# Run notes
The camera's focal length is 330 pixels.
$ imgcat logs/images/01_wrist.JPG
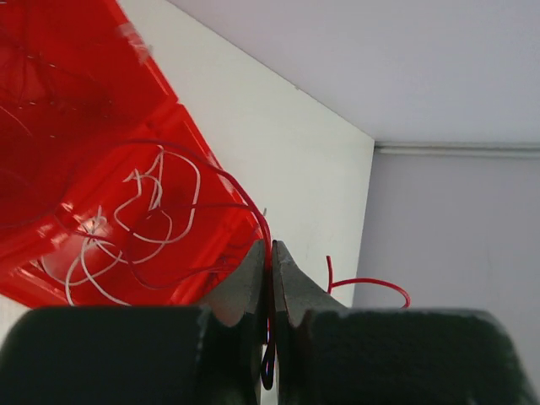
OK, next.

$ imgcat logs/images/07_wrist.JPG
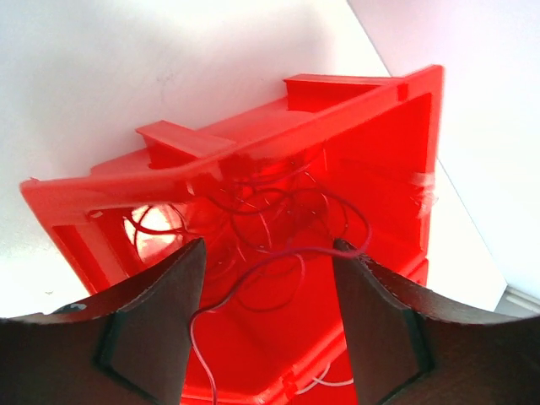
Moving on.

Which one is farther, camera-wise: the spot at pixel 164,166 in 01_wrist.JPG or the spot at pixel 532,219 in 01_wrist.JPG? The spot at pixel 532,219 in 01_wrist.JPG.
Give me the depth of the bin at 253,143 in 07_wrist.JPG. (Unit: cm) About 10.5 centimetres.
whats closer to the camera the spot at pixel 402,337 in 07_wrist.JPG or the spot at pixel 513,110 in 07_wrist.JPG The spot at pixel 402,337 in 07_wrist.JPG.
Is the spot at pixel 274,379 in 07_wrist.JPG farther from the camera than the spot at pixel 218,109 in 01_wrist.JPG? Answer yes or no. No.
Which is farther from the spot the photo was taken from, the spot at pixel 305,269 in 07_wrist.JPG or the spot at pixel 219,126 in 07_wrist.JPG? The spot at pixel 305,269 in 07_wrist.JPG.
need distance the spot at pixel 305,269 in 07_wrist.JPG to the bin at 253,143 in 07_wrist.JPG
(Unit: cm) About 12.0 centimetres.
